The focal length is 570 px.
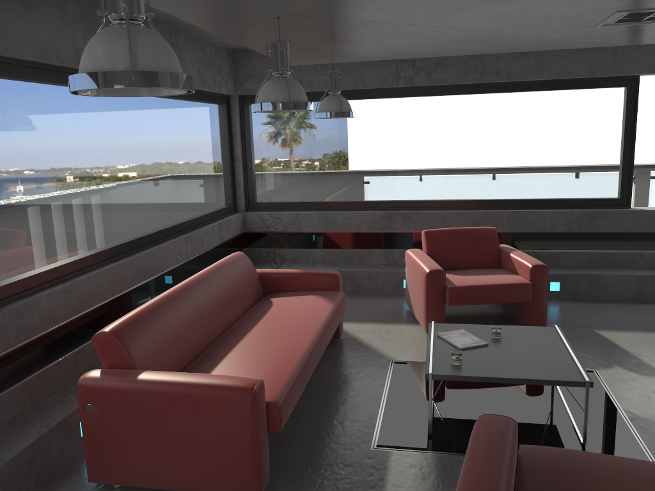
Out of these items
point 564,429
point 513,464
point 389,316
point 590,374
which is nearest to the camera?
point 513,464

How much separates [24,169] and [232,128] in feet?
12.1

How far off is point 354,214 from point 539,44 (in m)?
2.97

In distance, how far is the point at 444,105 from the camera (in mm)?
6839

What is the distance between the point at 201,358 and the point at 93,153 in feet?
6.29

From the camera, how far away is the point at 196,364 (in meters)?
3.71

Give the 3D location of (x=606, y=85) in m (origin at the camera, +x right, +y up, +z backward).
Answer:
(3.15, 1.80, -6.41)

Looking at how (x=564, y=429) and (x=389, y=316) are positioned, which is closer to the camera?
(x=564, y=429)

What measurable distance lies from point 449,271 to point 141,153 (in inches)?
128

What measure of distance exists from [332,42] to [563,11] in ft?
5.62

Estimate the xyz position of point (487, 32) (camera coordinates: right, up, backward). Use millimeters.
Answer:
(1203, 1602, -4259)

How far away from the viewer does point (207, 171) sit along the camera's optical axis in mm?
6652

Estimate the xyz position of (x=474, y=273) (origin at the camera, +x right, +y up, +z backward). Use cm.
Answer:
(147, -29, -568)

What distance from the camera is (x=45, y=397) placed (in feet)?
12.2

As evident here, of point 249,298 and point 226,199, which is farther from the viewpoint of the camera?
point 226,199

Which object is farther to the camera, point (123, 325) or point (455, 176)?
point (455, 176)

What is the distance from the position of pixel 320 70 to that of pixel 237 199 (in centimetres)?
194

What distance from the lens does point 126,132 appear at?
16.2ft

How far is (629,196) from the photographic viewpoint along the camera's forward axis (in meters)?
6.57

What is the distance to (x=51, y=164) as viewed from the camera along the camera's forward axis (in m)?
4.00

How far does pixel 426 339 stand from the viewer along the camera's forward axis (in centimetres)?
534

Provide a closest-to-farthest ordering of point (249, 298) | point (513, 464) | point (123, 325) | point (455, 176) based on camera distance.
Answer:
point (513, 464)
point (123, 325)
point (249, 298)
point (455, 176)

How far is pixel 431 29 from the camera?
4.05 m
